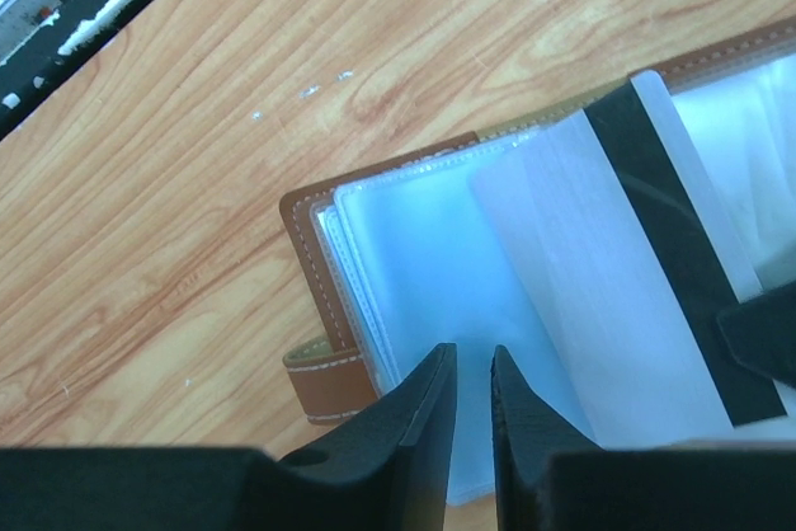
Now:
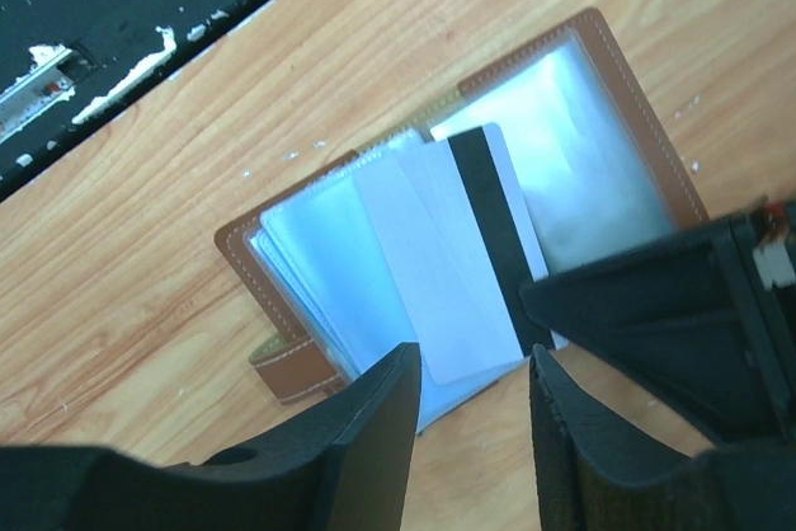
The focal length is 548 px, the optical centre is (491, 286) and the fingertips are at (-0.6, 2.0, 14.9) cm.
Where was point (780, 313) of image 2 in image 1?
out of view
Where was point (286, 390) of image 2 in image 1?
[318, 408]
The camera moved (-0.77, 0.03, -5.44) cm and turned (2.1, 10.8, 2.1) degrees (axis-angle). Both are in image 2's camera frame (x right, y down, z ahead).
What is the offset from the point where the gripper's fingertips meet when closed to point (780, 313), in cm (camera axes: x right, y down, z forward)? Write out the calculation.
Same point in image 1: out of view, so can't triangulate
Depth ≈ 13.5 cm
Right of the camera = (x - centre x) * depth / focal length = (780 - 491) * 13.5 / 548 = 7.1 cm
Down from the camera = (y - centre y) * depth / focal length = (313 - 286) * 13.5 / 548 = 0.7 cm
Offset = (right, down, depth) - fingertips = (7.1, 0.7, 13.5) - (-0.6, 2.0, 14.9) = (7.7, -1.3, -1.4) cm
Would closing now pinch that exact spot? no
